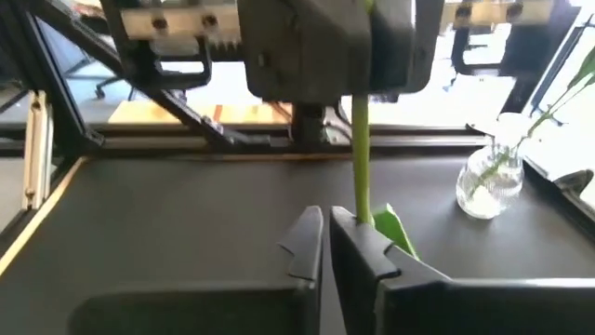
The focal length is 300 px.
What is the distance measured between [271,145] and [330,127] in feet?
0.343

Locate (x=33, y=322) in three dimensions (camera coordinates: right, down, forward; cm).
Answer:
(-24.6, 14.1, 27.3)

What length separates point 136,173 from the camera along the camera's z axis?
44.4 centimetres

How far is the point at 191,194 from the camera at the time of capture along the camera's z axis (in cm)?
41.8

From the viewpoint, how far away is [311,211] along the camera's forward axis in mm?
100

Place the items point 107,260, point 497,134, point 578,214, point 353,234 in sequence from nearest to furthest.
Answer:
point 353,234, point 107,260, point 497,134, point 578,214

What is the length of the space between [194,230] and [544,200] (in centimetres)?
51.2

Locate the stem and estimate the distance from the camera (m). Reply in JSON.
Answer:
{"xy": [362, 158], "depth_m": 0.094}

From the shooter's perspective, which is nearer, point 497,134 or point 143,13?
point 143,13

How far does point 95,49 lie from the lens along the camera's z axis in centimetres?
37.9

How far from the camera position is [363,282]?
69 mm

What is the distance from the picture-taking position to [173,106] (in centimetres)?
43.9

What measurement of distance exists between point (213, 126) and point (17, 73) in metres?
0.248

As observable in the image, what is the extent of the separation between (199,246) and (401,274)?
0.330 meters

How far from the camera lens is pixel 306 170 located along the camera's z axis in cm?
47.9

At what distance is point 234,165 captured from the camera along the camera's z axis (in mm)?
476

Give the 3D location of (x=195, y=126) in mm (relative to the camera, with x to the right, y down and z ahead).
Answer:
(-166, -64, 464)

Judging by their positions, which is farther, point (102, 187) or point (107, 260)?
point (102, 187)
